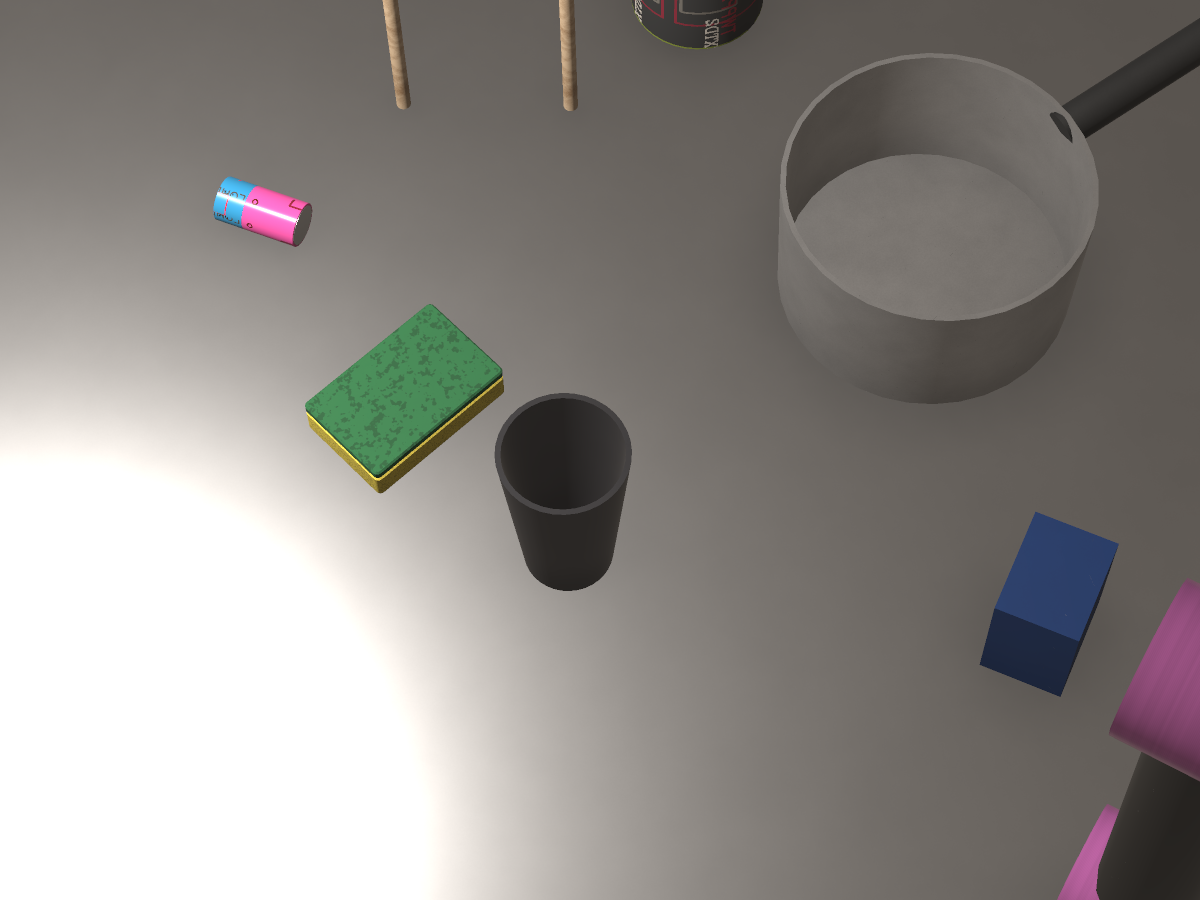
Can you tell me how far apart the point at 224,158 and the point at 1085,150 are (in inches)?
19.41

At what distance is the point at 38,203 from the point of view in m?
1.63

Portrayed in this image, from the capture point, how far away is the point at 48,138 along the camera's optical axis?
164.8 cm

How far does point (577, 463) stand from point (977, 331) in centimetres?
22.1

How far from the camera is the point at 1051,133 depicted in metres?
1.55

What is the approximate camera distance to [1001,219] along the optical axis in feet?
5.28

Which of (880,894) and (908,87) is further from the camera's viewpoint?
(908,87)

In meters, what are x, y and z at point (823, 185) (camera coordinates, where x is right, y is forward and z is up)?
(0.128, 1.619, 0.151)

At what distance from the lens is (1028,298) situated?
1.48 m

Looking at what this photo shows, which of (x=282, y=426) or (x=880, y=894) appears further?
(x=282, y=426)

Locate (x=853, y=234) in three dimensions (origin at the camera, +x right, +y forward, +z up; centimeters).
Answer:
(14.4, 160.5, 12.2)

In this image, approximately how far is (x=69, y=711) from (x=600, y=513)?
0.30 metres

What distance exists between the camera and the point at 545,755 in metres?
1.47

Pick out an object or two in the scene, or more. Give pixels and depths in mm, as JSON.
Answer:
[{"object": "battery", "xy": [262, 211], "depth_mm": 1594}, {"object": "sponge", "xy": [405, 398], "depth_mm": 1536}]

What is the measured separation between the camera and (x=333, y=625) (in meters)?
1.50

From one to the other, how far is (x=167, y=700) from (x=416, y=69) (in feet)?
1.37

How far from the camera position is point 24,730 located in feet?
4.84

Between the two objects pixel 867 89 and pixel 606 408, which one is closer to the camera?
pixel 606 408
